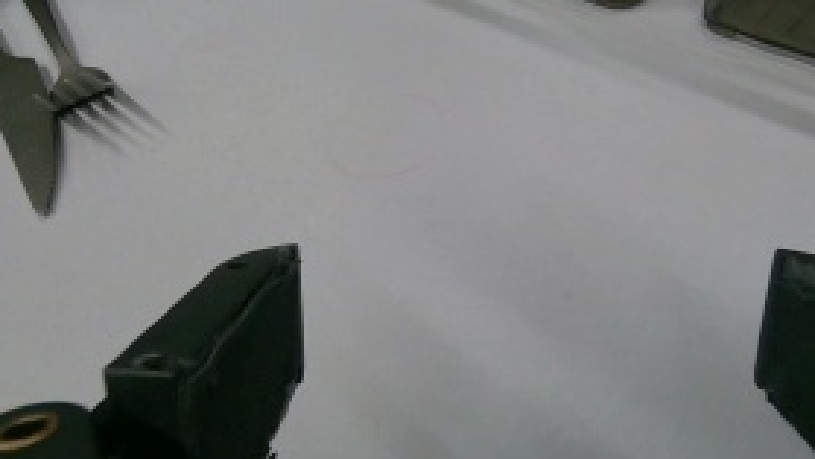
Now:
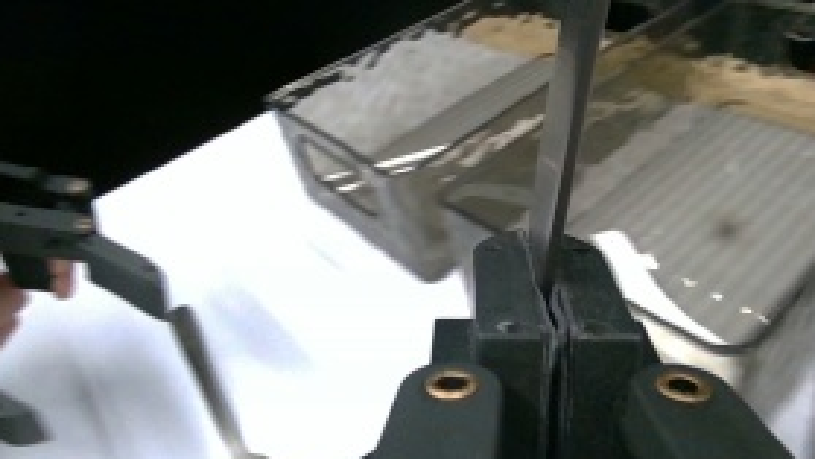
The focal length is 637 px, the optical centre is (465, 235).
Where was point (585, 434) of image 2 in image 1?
on the gripper
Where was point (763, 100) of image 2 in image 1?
out of view
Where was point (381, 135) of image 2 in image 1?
out of view
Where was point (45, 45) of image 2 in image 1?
out of view
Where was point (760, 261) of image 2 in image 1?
out of view
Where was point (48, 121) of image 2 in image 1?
out of view
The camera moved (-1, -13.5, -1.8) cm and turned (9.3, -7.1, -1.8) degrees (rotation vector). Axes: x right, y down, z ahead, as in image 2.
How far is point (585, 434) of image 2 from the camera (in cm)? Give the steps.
Same point in image 1: it moves with the camera, so can't triangulate
Depth: about 7.9 cm
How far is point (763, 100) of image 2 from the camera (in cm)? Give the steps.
Same point in image 1: out of view, so can't triangulate
Depth: about 41.8 cm
